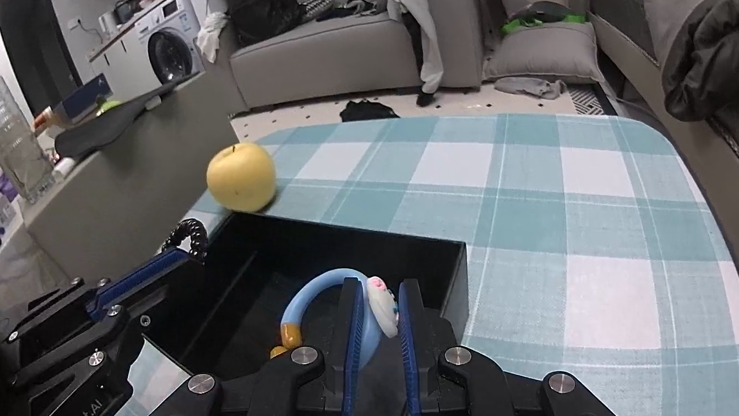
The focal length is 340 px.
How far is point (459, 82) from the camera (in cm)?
122.7
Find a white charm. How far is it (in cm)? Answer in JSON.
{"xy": [384, 304], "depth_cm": 12.4}
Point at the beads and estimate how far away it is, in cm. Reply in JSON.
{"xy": [190, 235], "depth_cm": 15.5}
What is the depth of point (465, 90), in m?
1.283
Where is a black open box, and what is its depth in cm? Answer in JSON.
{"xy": [372, 243], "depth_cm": 19.7}
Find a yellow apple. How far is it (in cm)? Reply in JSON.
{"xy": [241, 177], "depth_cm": 31.3}
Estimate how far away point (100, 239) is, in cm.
31.3
